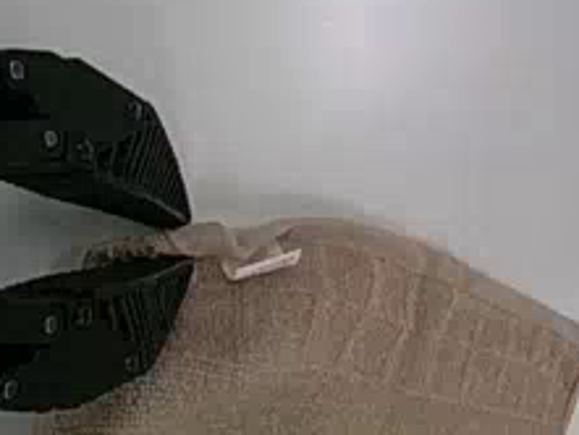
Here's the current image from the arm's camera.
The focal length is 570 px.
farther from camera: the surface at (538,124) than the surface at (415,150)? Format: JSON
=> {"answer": true}
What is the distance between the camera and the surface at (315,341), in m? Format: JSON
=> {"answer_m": 0.246}
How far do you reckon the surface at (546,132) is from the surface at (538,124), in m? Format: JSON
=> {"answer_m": 0.010}
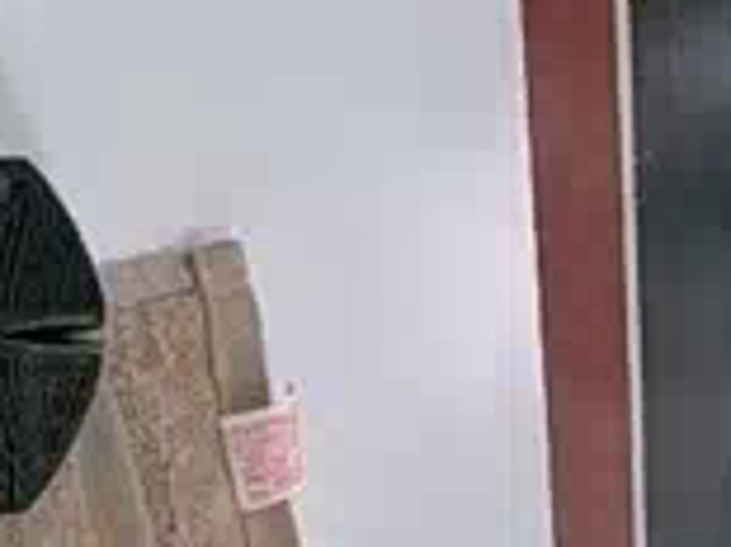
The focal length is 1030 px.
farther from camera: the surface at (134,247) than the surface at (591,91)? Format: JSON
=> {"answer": false}
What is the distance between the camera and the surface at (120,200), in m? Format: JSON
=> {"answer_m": 0.228}
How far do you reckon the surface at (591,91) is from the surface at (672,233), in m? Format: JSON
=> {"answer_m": 0.842}
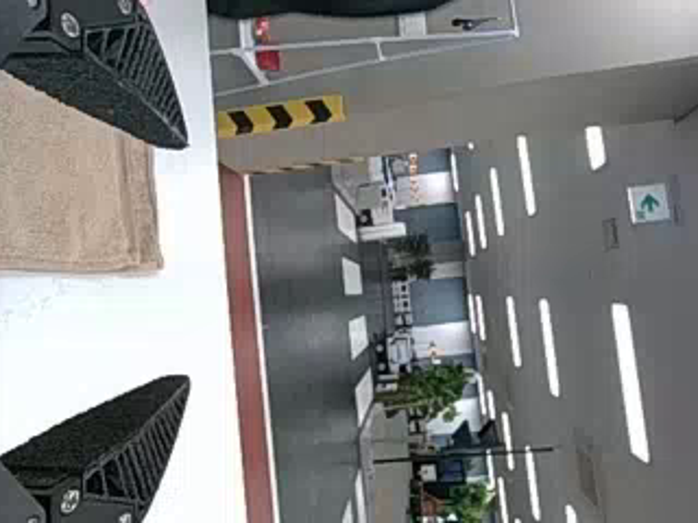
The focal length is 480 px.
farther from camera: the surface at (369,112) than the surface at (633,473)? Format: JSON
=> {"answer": false}
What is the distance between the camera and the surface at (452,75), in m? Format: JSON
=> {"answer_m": 2.120}
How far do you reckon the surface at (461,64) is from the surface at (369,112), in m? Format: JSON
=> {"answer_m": 0.469}
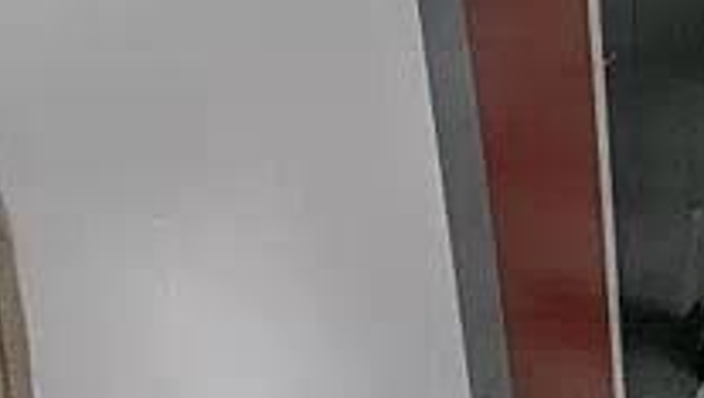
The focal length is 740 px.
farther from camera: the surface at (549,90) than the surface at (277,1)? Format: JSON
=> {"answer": true}
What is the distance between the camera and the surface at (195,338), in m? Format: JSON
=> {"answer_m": 0.285}
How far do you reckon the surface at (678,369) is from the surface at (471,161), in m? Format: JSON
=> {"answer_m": 2.428}
